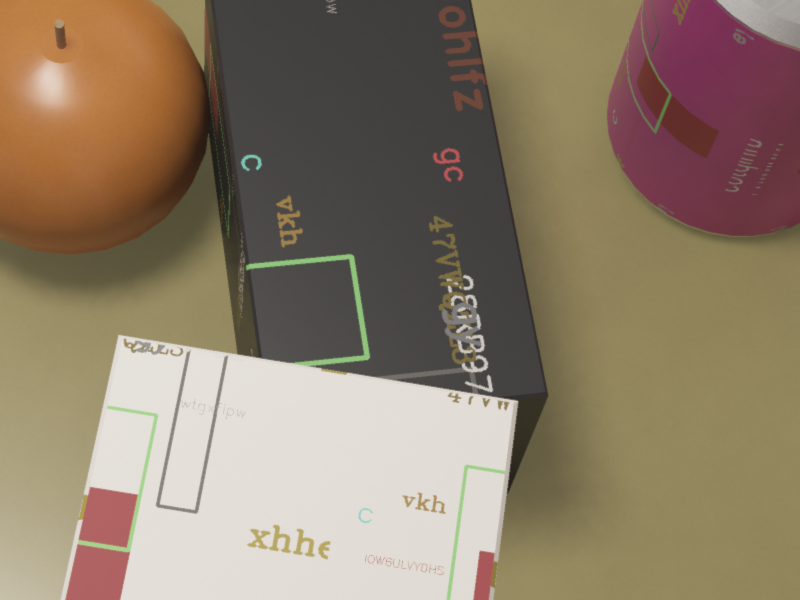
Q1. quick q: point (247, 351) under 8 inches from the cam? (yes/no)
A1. no

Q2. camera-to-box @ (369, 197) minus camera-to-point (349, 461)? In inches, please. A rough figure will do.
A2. 7

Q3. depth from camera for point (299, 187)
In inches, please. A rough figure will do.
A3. 20

